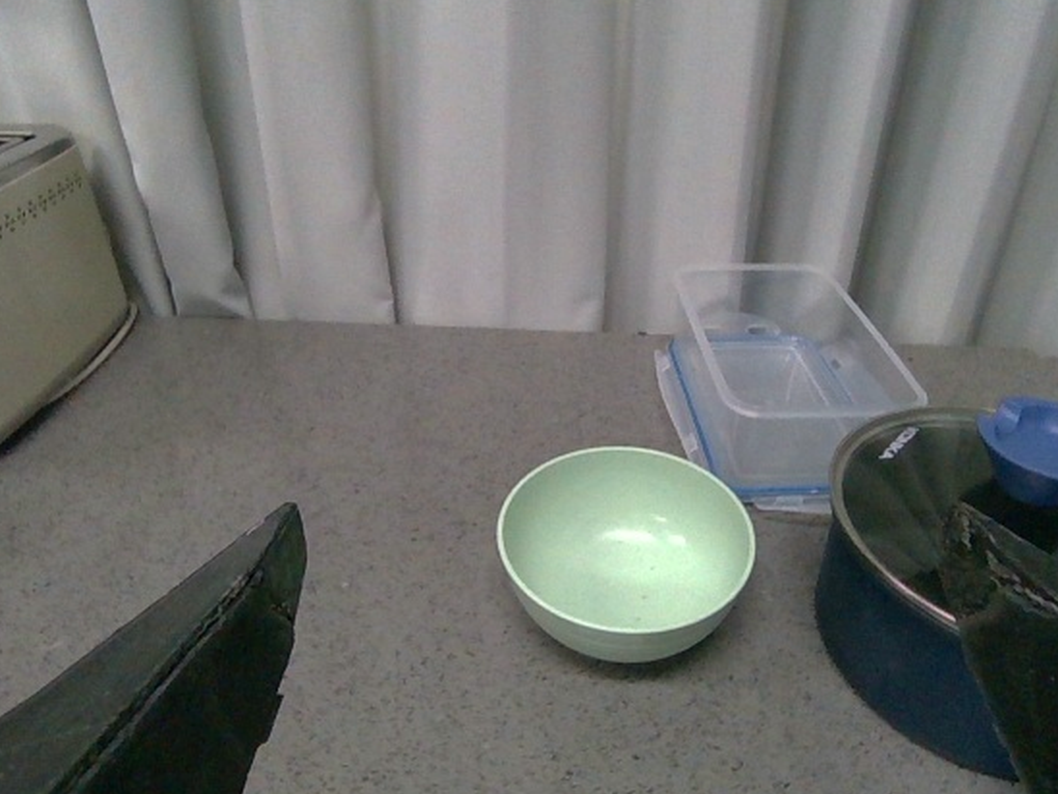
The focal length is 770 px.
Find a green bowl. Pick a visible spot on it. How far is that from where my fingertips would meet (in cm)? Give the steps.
Where the fingertips would meet: pixel (603, 522), depth ≈ 10.0 cm
Green bowl: pixel (626, 543), depth ≈ 45.9 cm
Ahead = object depth - fingertip depth = 45.9 - 10.0 = 35.9 cm
Right of the fingertips ≈ 4.2 cm
Down from the fingertips ≈ 9.3 cm
Total distance = √(ahead² + right² + down²) = √(35.9² + 4.2² + 9.3²) = 37.3 cm
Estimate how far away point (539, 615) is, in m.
0.373
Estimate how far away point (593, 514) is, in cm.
46.2
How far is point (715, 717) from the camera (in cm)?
37.1
